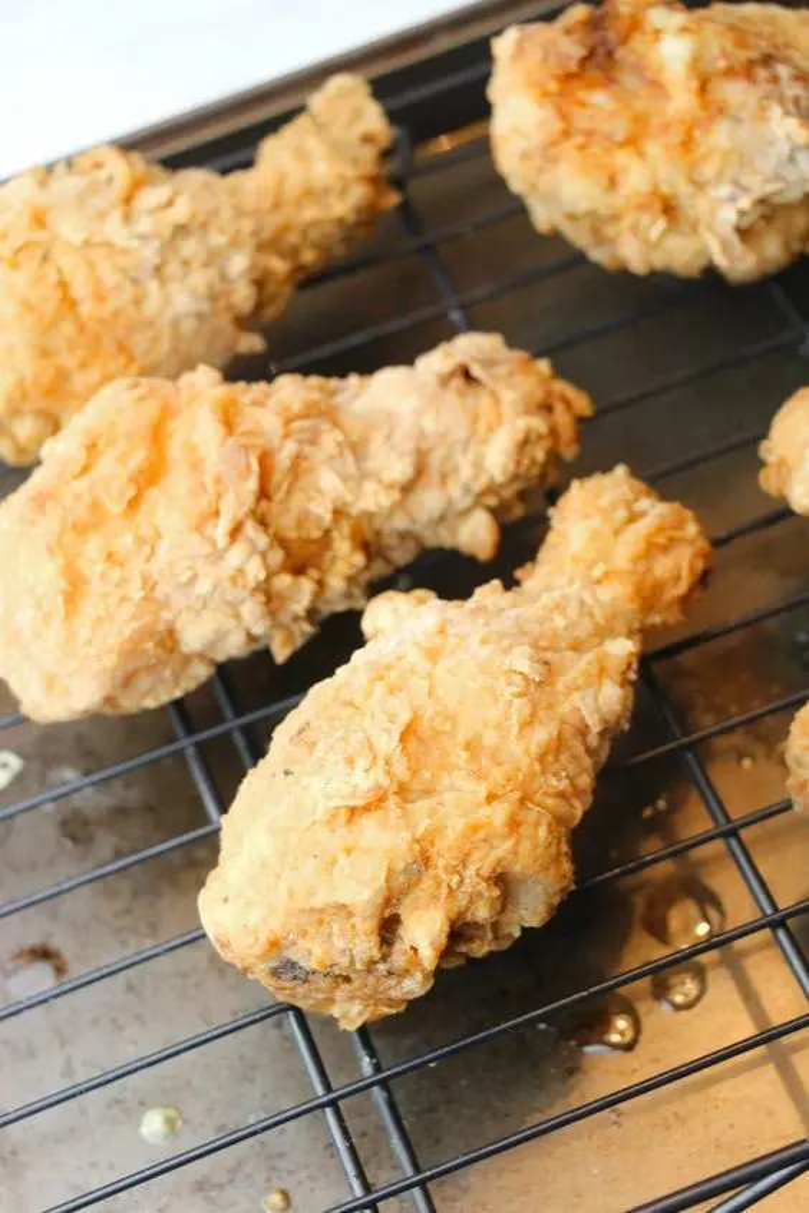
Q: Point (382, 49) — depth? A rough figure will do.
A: The depth at point (382, 49) is 19 in.
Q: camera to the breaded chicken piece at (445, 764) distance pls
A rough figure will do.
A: The distance from the camera to the breaded chicken piece at (445, 764) is 14 in.
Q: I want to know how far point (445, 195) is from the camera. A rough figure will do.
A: From where the picture was taken, point (445, 195) is about 19 in away.
